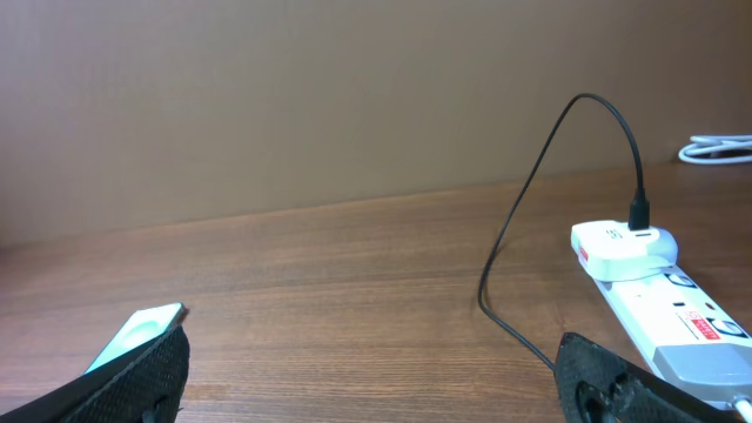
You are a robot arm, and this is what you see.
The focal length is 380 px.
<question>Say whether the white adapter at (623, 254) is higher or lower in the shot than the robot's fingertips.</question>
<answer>higher</answer>
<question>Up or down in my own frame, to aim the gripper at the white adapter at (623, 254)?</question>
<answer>down</answer>
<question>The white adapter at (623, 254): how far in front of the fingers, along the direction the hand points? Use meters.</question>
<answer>0.197 m</answer>
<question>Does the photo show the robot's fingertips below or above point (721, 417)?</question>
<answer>above</answer>
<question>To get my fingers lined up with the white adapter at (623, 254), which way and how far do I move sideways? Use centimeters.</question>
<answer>20.5 cm to the right</answer>
